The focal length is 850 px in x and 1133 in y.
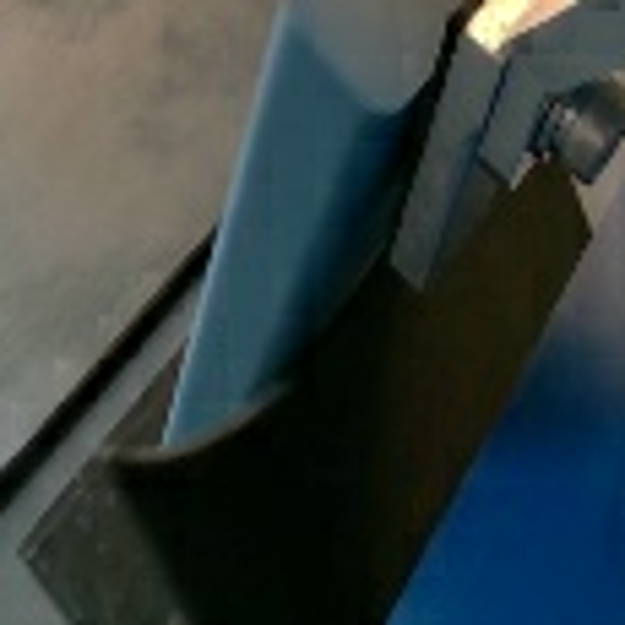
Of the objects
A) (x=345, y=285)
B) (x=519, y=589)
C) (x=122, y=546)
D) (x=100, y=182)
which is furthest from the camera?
(x=100, y=182)

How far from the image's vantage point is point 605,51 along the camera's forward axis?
0.326 feet

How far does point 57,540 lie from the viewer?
0.747 ft

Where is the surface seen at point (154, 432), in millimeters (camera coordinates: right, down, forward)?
(-45, 25, 244)

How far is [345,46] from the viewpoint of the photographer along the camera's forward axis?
4.23 inches

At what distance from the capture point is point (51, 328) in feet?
1.238

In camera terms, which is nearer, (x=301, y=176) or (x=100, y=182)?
(x=301, y=176)

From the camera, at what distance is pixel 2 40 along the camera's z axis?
1.481 feet

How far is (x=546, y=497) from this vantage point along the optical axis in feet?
0.400

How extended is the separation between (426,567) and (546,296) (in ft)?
0.302

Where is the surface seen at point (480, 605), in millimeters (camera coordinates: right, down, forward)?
(20, 27, 115)

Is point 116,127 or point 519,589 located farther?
point 116,127

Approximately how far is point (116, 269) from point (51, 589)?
0.618 ft

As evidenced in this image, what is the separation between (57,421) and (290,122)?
0.903ft

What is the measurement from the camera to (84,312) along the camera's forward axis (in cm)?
38.3

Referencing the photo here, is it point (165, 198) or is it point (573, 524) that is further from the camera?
point (165, 198)

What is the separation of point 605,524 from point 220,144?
345 millimetres

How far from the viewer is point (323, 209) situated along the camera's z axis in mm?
121

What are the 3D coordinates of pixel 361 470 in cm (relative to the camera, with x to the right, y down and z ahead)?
(0.8, 2.1, 16.4)

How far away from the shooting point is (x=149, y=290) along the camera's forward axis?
39.2 centimetres

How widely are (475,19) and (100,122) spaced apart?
0.354 metres

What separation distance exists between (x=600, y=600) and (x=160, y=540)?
66 millimetres

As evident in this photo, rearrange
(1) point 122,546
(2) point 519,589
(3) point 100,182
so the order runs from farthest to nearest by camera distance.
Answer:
1. (3) point 100,182
2. (1) point 122,546
3. (2) point 519,589
